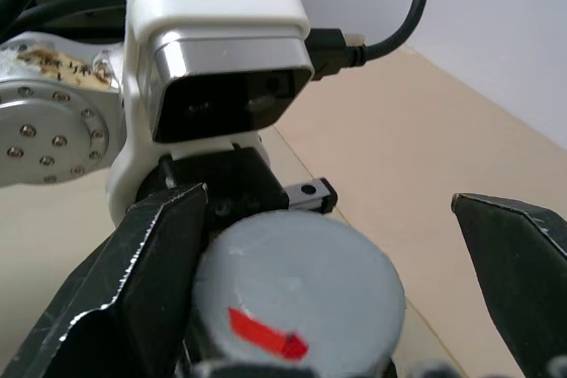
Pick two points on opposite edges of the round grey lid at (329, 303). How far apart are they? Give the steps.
Real size ≈ 4.6 cm
Opposite edges: (201, 264), (401, 325)
Size in pixels = √((401 - 201)² + (325 - 264)²) = 209 px
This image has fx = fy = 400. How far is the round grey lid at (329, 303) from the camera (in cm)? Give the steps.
Depth = focal length × real size / size in pixels = 400 × 4.6 / 209 = 8.8 cm
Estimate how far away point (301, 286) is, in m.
0.087
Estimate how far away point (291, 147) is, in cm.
47.3
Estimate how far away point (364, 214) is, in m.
0.401
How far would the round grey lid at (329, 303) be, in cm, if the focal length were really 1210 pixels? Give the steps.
Depth = focal length × real size / size in pixels = 1210 × 4.6 / 209 = 26.6 cm
